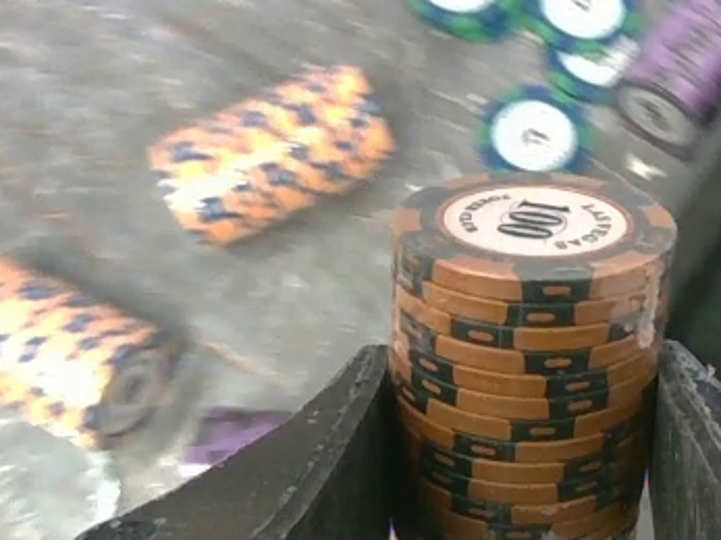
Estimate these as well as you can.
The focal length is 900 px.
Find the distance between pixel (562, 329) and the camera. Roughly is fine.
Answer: 4 in
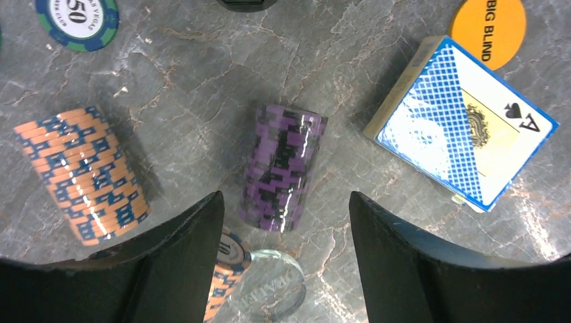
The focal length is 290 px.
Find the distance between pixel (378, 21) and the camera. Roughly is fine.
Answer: 7 in
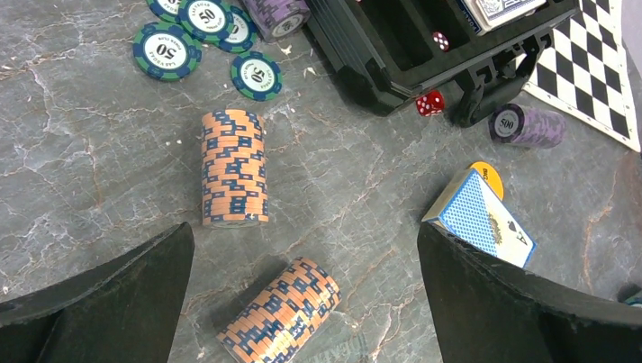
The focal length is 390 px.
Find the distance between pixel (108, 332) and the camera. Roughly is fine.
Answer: 3 in
